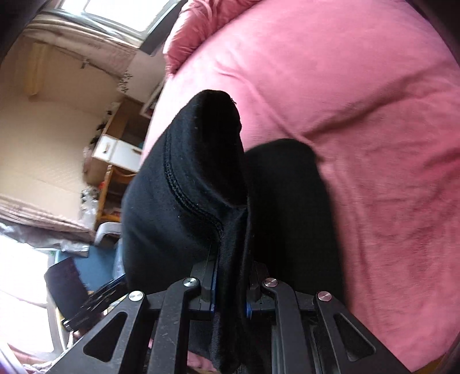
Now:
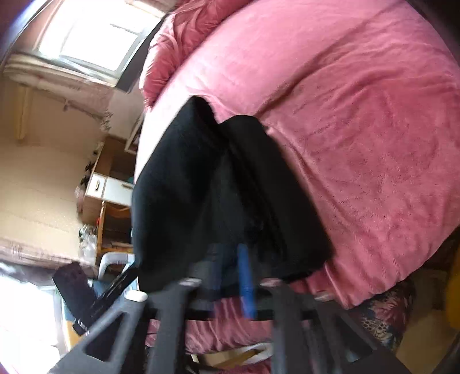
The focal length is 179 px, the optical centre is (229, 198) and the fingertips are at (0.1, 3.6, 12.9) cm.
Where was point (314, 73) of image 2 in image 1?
[398, 102]
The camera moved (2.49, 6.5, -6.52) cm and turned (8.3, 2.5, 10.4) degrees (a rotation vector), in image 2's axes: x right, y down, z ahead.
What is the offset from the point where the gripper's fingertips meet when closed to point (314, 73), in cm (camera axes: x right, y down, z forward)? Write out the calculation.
In image 1: (398, 102)
Lens distortion: too large to triangulate
Depth by eye: about 17.1 cm
Right of the camera: about 11.0 cm
Down from the camera: about -16.4 cm
Offset = (right, down, depth) - fingertips = (11.0, -16.4, 17.1) - (0.1, 3.6, 12.9) = (10.9, -20.0, 4.2) cm
Would the fingertips close on that exact spot? no
